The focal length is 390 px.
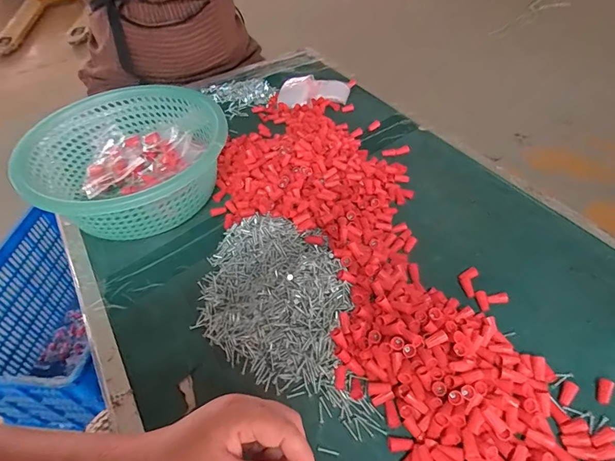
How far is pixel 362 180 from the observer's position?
57.0 cm

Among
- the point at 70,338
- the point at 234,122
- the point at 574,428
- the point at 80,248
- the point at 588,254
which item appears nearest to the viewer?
the point at 574,428

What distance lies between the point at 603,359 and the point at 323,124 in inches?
20.03

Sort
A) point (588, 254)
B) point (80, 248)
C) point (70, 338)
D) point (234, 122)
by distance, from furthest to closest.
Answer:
point (70, 338), point (234, 122), point (80, 248), point (588, 254)

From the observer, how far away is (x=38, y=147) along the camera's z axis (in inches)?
22.07

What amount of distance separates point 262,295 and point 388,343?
15.2cm

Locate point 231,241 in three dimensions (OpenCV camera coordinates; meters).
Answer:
(-0.100, 0.014, 0.515)

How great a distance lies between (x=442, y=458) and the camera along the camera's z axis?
32.4 cm

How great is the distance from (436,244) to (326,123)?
0.983 feet

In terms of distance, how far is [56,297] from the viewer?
140.5 centimetres

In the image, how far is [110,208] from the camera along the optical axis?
0.46m

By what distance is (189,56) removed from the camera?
91.1cm

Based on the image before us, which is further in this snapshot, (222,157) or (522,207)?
(222,157)

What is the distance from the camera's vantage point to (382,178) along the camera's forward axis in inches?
23.10

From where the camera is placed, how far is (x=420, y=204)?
568 mm

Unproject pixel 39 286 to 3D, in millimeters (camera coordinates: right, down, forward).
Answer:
(-908, 191, 1333)

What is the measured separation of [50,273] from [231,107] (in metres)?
1.05

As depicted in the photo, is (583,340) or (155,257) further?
(155,257)

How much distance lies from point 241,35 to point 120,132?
1.723ft

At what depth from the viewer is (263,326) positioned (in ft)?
1.39

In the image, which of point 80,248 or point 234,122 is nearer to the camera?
point 80,248

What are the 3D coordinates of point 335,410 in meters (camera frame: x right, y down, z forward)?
(0.026, 0.172, 0.377)

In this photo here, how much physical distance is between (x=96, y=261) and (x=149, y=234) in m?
0.08
